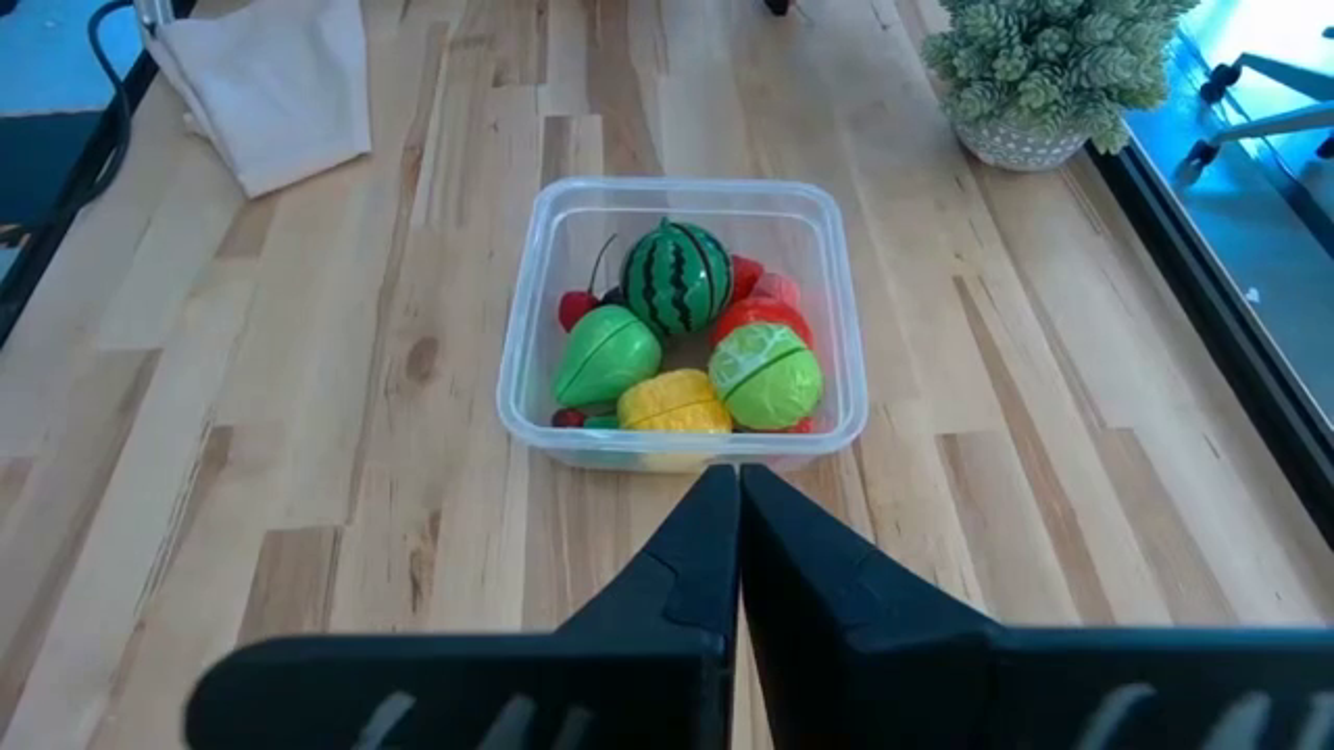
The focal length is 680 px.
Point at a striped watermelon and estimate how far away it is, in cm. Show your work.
Position in the image: (678, 261)
Endpoints: (639, 239), (716, 316)
Apparent span = sqrt((716 - 639)^2 + (316 - 239)^2) = 109 px
Real span ≈ 6.2 cm
Distance from the camera = focal length * real span / apparent span = 680 * 6.2 / 109 = 38.7 cm
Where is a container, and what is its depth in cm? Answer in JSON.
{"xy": [776, 219], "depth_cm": 39.1}
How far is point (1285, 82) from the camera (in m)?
1.91
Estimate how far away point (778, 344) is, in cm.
33.5
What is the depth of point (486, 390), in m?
0.39
